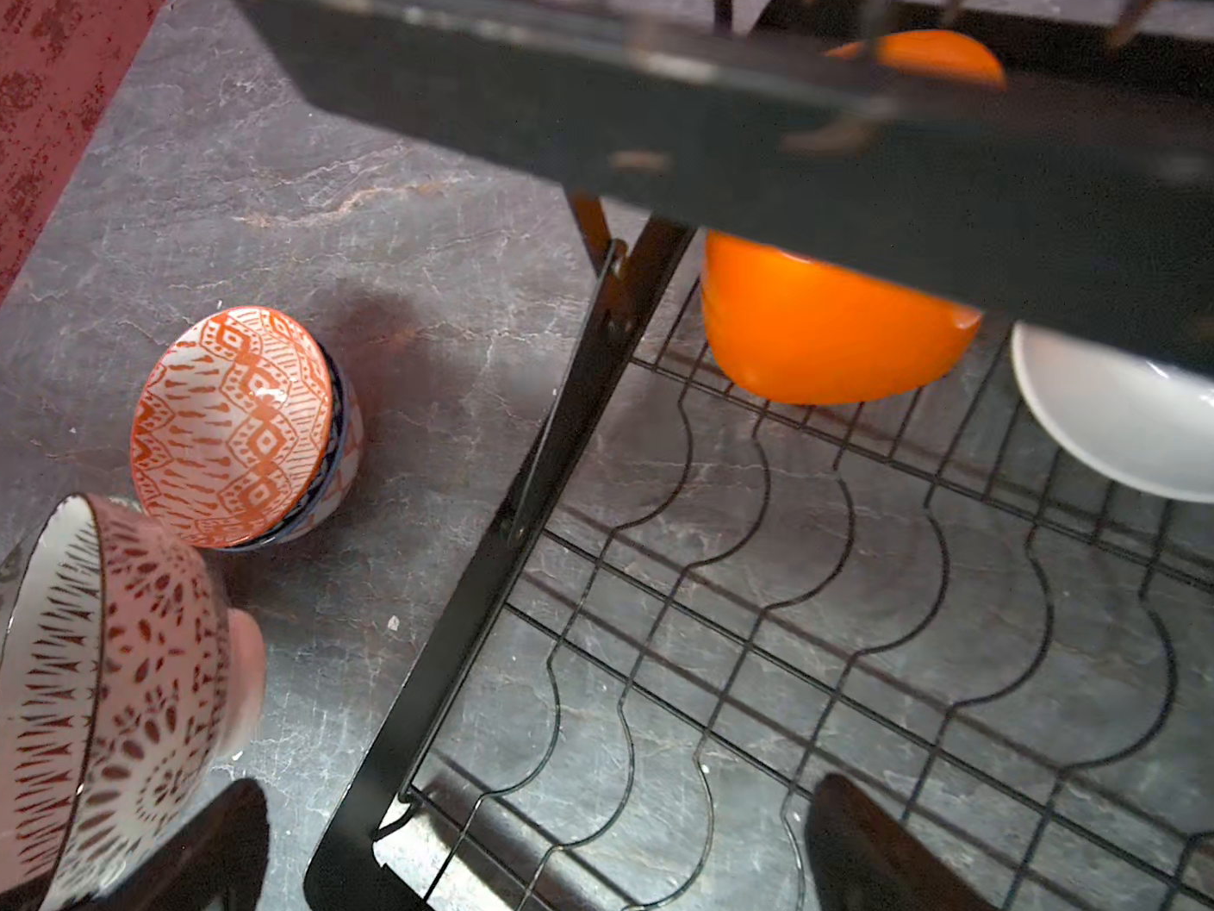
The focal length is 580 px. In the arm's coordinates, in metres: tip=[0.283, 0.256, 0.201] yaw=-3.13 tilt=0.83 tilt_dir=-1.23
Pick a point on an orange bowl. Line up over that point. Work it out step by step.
Orange bowl: at (818, 334)
Where the gripper would land: (662, 725)
Error right in the image ≈ 0.075 m
Error up in the image ≈ 0.131 m
Image right, in the arm's axes = (cos(yaw), sin(yaw)) = (cos(-3.13), sin(-3.13)) = (-1.000, -0.012)
Image up, in the arm's axes = (-sin(yaw), cos(yaw)) = (0.012, -1.000)
Move = error right × image right + error up × image up = 0.075 × (-1.000, -0.012) + 0.131 × (0.012, -1.000) = (-0.073, -0.132) m
Goal = tip + move = (0.283, 0.256) + (-0.073, -0.132) = (0.210, 0.124) m
Length of the move = √((-0.073)² + (-0.132)²) = 0.151 m
Lined up before moving (within 0.02 m)? 0.151 ≥ 0.02, so no
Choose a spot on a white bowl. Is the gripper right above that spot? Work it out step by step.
White bowl: at (1191, 439)
Where the gripper would land: (662, 725)
Error right in the image ≈ 0.192 m
Error up in the image ≈ 0.092 m
Image right, in the arm's axes = (cos(yaw), sin(yaw)) = (cos(-3.13), sin(-3.13)) = (-1.000, -0.012)
Image up, in the arm's axes = (-sin(yaw), cos(yaw)) = (0.012, -1.000)
Move = error right × image right + error up × image up = 0.192 × (-1.000, -0.012) + 0.092 × (0.012, -1.000) = (-0.191, -0.094) m
Goal = tip + move = (0.283, 0.256) + (-0.191, -0.094) = (0.092, 0.162) m
Length of the move = √((-0.191)² + (-0.094)²) = 0.213 m
Lined up (within 0.02 m)? 0.213 ≥ 0.02, so no
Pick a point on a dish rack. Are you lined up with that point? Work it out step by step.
Dish rack: at (760, 596)
Where the gripper would land: (662, 725)
Error right in the image ≈ 0.048 m
Error up in the image ≈ 0.051 m
Image right, in the arm's axes = (cos(yaw), sin(yaw)) = (cos(-3.13), sin(-3.13)) = (-1.000, -0.012)
Image up, in the arm's axes = (-sin(yaw), cos(yaw)) = (0.012, -1.000)
Move = error right × image right + error up × image up = 0.048 × (-1.000, -0.012) + 0.051 × (0.012, -1.000) = (-0.047, -0.052) m
Goal = tip + move = (0.283, 0.256) + (-0.047, -0.052) = (0.236, 0.204) m
Length of the move = √((-0.047)² + (-0.052)²) = 0.070 m
Lined up (within 0.02 m)? 0.070 ≥ 0.02, so no
